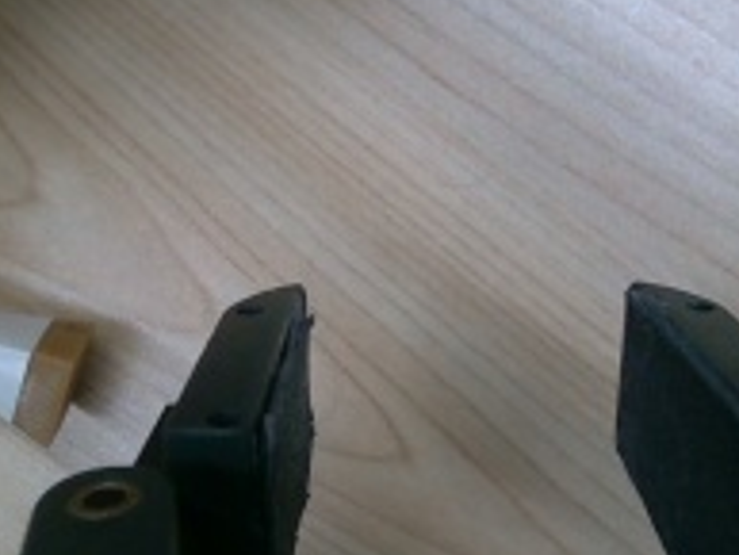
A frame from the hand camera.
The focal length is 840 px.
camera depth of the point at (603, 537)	14.0 cm
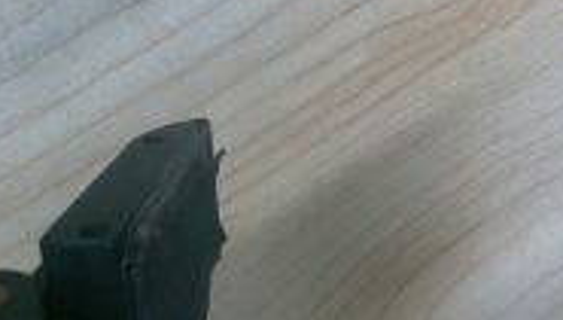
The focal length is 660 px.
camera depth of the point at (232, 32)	14.0 cm
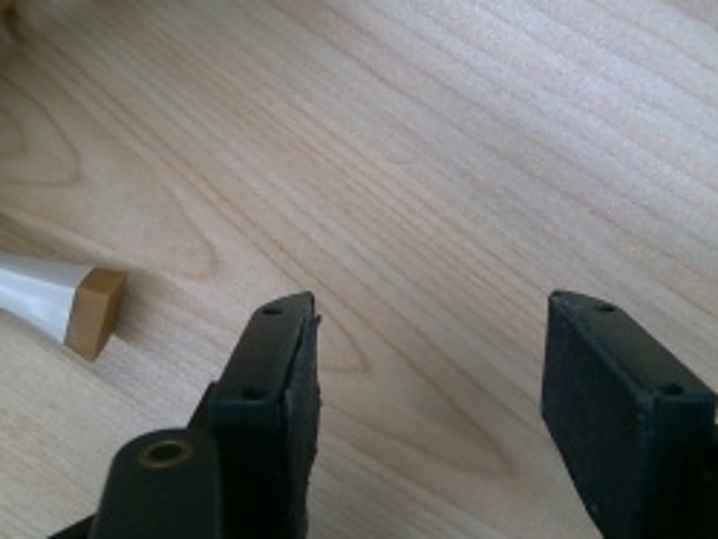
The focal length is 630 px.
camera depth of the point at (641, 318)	13.8 cm
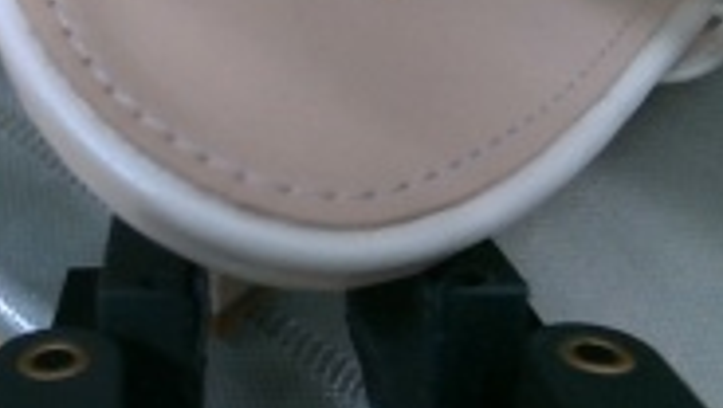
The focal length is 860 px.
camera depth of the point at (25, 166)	13.4 cm
